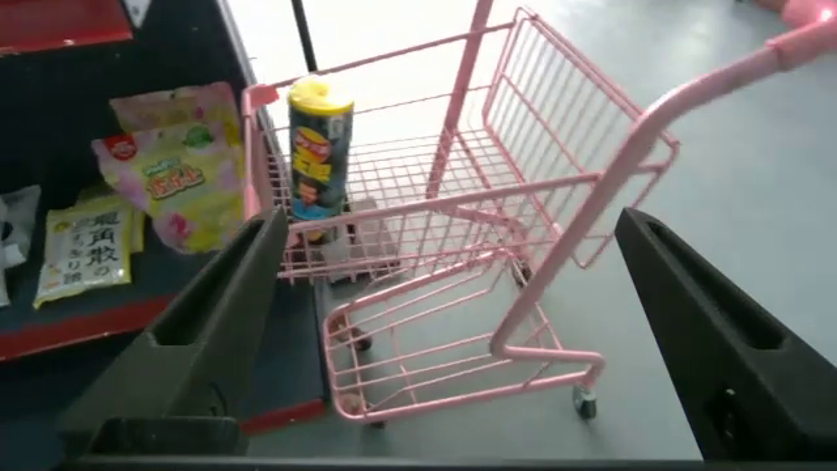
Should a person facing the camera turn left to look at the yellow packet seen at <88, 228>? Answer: No.
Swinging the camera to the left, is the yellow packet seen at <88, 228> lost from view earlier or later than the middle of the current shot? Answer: Later.
